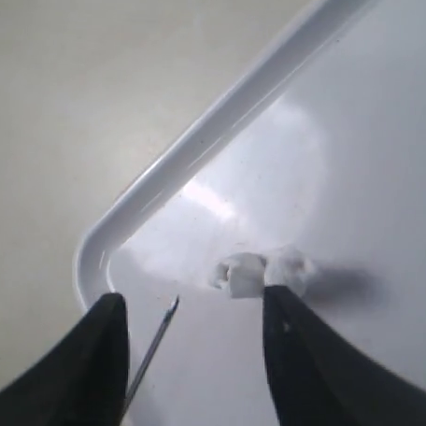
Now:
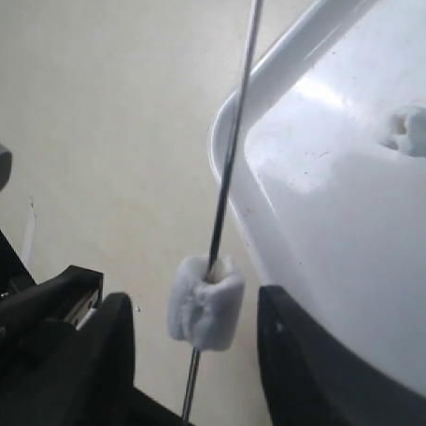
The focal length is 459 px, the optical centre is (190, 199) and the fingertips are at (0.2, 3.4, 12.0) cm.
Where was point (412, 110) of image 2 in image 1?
[234, 262]
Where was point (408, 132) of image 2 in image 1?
[229, 280]
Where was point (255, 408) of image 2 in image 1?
out of view
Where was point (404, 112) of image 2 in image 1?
[228, 263]
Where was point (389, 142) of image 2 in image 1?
[216, 285]
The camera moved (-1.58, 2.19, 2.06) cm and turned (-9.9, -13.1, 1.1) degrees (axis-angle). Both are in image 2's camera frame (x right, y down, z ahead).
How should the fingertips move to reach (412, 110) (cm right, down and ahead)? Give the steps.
Same point in image 1: (234, 262)
Lens distortion: small
Corrected for the turn = (234, 262) rotated by (9.9, 13.1, -1.1) degrees = (344, 181)
Shift in y = 181 − 110 = 71 px
Pixels from centre = 181 − 199 = -18 px
Depth = (focal length × move down − pixels from centre × move ahead) ÷ shift = (459 × 2.19 − (-18) × 2.06) ÷ 71 = (1005.21 − (-37.08)) ÷ 71 = 1042.29 ÷ 71 = 14.7 cm
Right of the camera = (x − centre x) × depth ÷ focal length = (412 − 190) × 14.7 ÷ 459 = 7.1 cm
Down from the camera = (y − centre y) × depth ÷ focal length = (110 − 199) × 14.7 ÷ 459 = -2.9 cm
Offset = (right, down, depth) − fingertips = (7.1, -2.9, 14.7) − (0.2, 3.4, 12.0) = (6.9, -6.3, 2.7) cm
Between the fingers? no
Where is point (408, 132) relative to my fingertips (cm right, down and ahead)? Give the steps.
Same point in image 1: (229, 280)
Lens distortion: small
Corrected for the turn = (229, 280) rotated by (9.9, 13.1, -1.1) degrees = (338, 200)
Shift in x = 338 − 408 = -70 px
Pixels from centre = 338 − 190 = 148 px
Depth = (focal length × move right − pixels from centre × move ahead) ÷ shift = (459 × (-1.58) − 148 × 2.06) ÷ (-70) = (-725.22 − 304.88) ÷ (-70) = -1030.1 ÷ (-70) = 14.7 cm
Right of the camera = (x − centre x) × depth ÷ focal length = (408 − 190) × 14.7 ÷ 459 = 7.0 cm
Down from the camera = (y − centre y) × depth ÷ focal length = (132 − 199) × 14.7 ÷ 459 = -2.1 cm
Offset = (right, down, depth) − fingertips = (7.0, -2.1, 14.7) − (0.2, 3.4, 12.0) = (6.8, -5.5, 2.7) cm
Between the fingers? no
